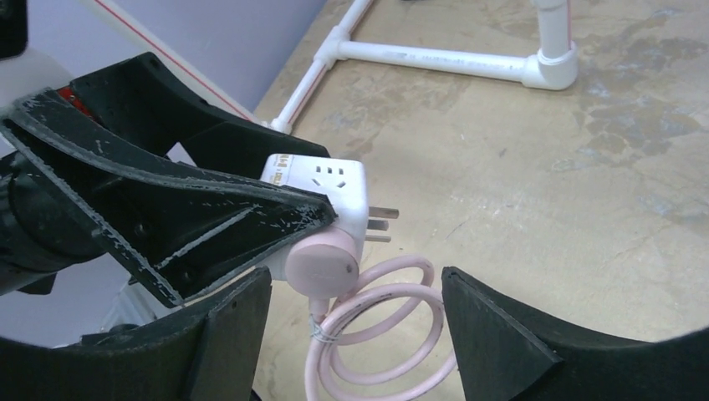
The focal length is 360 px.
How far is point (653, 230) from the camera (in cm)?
29.0
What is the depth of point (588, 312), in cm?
29.0
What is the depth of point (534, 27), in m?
0.432
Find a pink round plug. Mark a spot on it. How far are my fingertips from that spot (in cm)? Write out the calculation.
Where the fingertips would meet: pixel (356, 270), depth ≈ 14.8 cm
Pink round plug: pixel (321, 261), depth ≈ 17.2 cm
Forward = object depth − fingertip depth = 17.2 − 14.8 = 2.4 cm
Right of the fingertips ≈ -1.7 cm
Down from the fingertips ≈ 0.0 cm
Straight-line distance = √(forward² + right² + down²) = √(2.4² + (-1.7)² + 0.0²) = 2.9 cm
